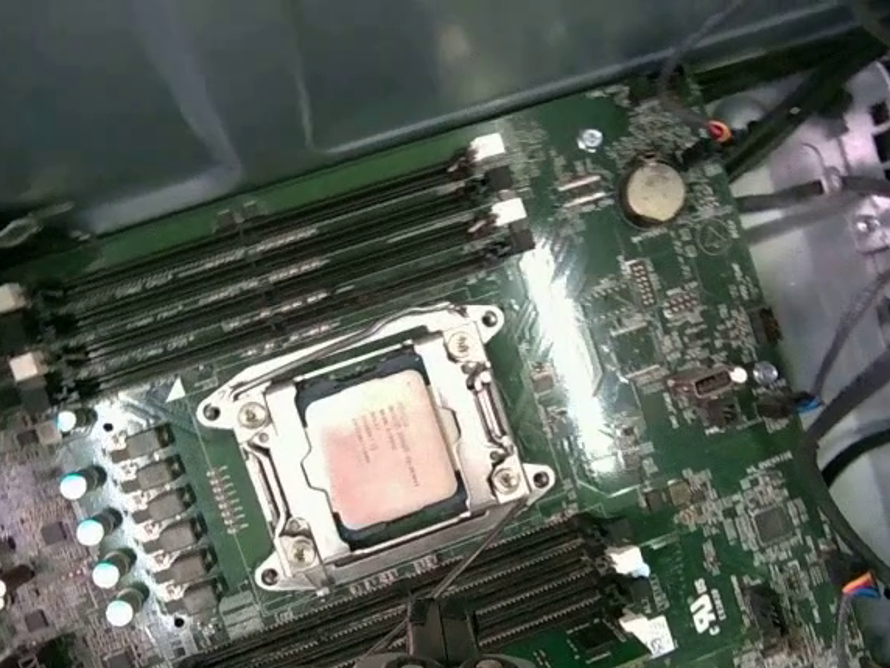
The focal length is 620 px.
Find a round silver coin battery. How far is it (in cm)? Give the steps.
Position in the image: (652, 189)
Edge pixels: (618, 191), (686, 191)
Apparent size = 686 - 618 = 68 px
Physical size ≈ 2.3 cm
Distance from the camera = focal length * physical size / apparent size = 620 * 2.3 / 68 = 21.0 cm
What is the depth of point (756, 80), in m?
0.231
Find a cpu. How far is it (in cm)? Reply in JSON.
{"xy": [372, 453], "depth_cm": 19.5}
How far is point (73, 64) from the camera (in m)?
0.111
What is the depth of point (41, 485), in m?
0.193
